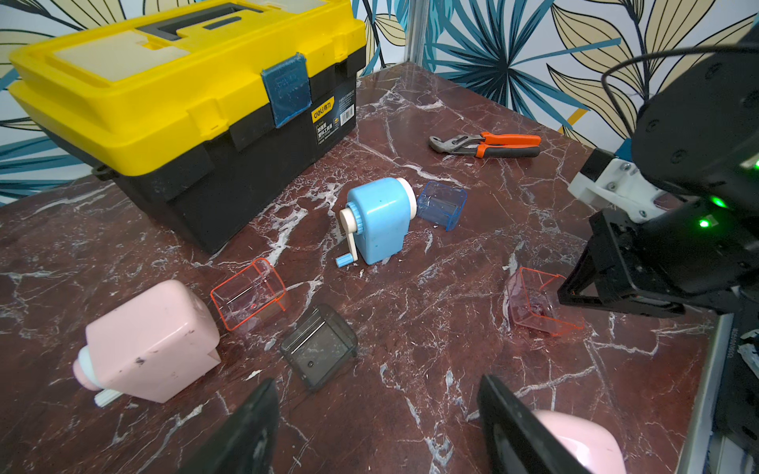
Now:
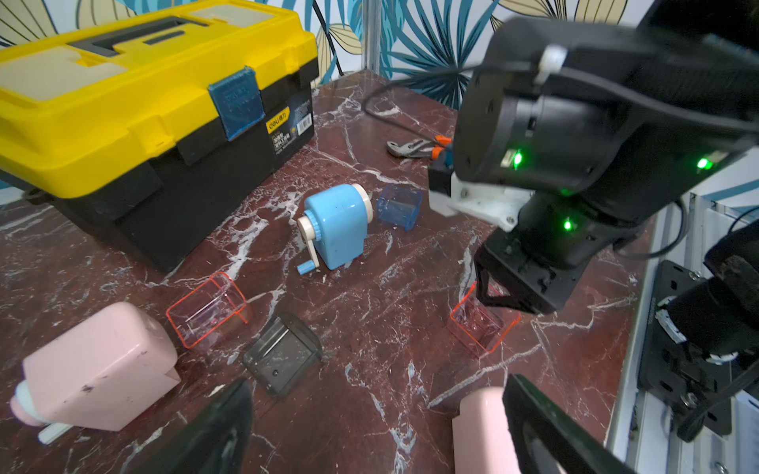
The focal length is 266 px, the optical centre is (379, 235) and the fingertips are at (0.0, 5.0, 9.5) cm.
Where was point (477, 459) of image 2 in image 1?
out of view
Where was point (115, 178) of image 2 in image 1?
[172, 159]
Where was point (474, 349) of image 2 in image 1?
[519, 363]
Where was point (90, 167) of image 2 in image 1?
[152, 147]
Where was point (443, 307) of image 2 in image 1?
[485, 315]
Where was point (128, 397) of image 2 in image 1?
[174, 372]
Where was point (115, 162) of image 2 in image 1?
[173, 143]
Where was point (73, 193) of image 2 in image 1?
[136, 171]
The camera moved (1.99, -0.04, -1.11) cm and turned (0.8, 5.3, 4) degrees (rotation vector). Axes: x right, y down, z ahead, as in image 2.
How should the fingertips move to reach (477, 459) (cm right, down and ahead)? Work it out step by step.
Match in image 1: out of view, so can't triangulate
Depth ≈ 18.1 cm
Right of the camera ≈ 6.7 cm
Down from the camera ≈ 14.3 cm
Offset = (right, down, depth) - fingertips = (6.7, 14.3, 18.1) - (0.0, 5.0, 9.5) = (6.7, 9.3, 8.6) cm
Would closing now pinch that exact spot? no
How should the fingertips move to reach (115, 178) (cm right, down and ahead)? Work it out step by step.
Match in image 1: (172, 159)
Lens distortion: small, but non-square pixels can throw off triangulation
Depth ≈ 21.9 cm
Right of the camera ≈ -21.8 cm
Down from the camera ≈ -4.4 cm
Offset = (right, down, depth) - fingertips = (-21.8, -4.4, 21.9) - (0.0, 5.0, 9.5) = (-21.8, -9.4, 12.4) cm
Would closing now pinch that exact spot? no
